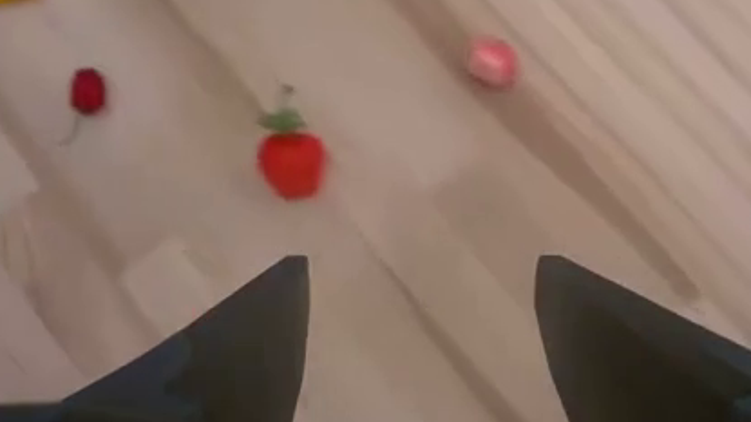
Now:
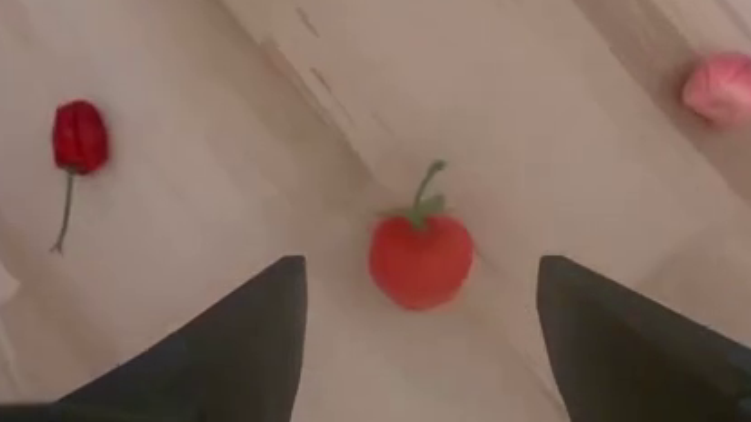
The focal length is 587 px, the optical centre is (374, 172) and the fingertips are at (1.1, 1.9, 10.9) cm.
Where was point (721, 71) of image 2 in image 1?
[481, 48]
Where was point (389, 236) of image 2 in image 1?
[272, 146]
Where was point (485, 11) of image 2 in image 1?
[339, 15]
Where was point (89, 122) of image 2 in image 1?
[94, 81]
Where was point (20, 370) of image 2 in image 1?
[35, 239]
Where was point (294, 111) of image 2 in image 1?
[219, 76]
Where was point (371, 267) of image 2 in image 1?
[263, 170]
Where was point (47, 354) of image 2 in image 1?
[52, 231]
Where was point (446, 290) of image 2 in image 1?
[306, 180]
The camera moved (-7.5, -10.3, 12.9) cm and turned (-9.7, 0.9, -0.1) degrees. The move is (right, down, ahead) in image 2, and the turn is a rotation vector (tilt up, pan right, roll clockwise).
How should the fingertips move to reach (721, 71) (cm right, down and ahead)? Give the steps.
Same point in image 1: (481, 48)
Lens distortion: small
Without the rotation = (481, 48) rotated by (9.7, -0.9, 0.1) degrees = (477, -60)
Parallax in x = 477 - 721 = -244 px
Pixels from centre = 477 - 374 = 103 px
Depth = (focal length * move right - pixels from centre * move ahead) / parallax = (587 * (-7.5) - 103 * 12.9) / (-244) = (-4402.5 - 1328.7) / (-244) = -5731.2 / (-244) = 23.5 cm
Right of the camera: about 14.1 cm
Down from the camera: about -4.1 cm
Offset = (right, down, depth) - fingertips = (14.1, -4.1, 23.5) - (1.1, 1.9, 10.9) = (13.0, -6.0, 12.6) cm
Between the fingers? no
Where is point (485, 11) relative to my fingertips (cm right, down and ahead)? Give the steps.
Same point in image 1: (339, 15)
Lens distortion: small
Without the rotation = (339, 15) rotated by (9.7, -0.9, 0.1) degrees = (328, -98)
Parallax in x = 328 - 485 = -157 px
Pixels from centre = 328 - 374 = -46 px
Depth = (focal length * move right - pixels from centre * move ahead) / parallax = (587 * (-7.5) - (-46) * 12.9) / (-157) = (-4402.5 - (-593.4)) / (-157) = -3809.1 / (-157) = 24.3 cm
Right of the camera = (x - centre x) * depth / focal length = (485 - 374) * 24.3 / 587 = 4.6 cm
Down from the camera = (y - centre y) * depth / focal length = (11 - 172) * 24.3 / 587 = -6.7 cm
Offset = (right, down, depth) - fingertips = (4.6, -6.7, 24.3) - (1.1, 1.9, 10.9) = (3.5, -8.6, 13.4) cm
Between the fingers? no
